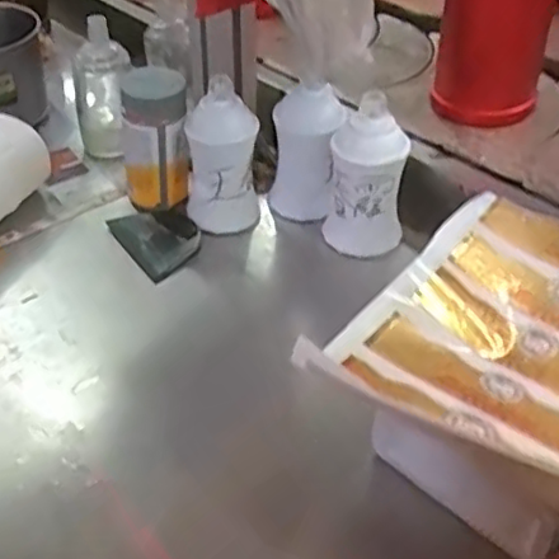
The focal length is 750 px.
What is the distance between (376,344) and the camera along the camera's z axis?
41.9 centimetres

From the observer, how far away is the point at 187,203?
620 millimetres

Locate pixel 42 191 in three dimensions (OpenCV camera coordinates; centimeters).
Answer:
(-20.7, -7.7, 63.8)

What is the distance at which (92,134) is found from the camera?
0.683 m

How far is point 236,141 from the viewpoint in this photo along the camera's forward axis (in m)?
0.569

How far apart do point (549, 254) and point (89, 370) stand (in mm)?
303

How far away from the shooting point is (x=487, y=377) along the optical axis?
0.416 m

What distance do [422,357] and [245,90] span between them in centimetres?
32.2

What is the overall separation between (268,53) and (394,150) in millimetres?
303

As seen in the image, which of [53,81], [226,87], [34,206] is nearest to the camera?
[226,87]

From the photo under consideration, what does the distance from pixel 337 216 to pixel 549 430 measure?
250mm

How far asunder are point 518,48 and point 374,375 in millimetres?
373

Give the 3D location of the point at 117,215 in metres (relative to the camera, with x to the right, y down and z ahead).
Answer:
(-0.137, -0.054, 0.624)

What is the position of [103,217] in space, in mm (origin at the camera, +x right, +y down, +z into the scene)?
(-146, -51, 613)

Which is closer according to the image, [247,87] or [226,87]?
[226,87]

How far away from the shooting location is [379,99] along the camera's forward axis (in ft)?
1.745

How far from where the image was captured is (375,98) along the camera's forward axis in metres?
0.535

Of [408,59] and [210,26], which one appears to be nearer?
[210,26]

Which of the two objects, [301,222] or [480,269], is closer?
[480,269]

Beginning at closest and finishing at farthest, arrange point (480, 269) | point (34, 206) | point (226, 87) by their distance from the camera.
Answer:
point (480, 269) → point (226, 87) → point (34, 206)

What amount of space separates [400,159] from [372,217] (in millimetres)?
48

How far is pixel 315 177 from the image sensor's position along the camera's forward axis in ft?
1.974

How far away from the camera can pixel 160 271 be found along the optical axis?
22.07 inches
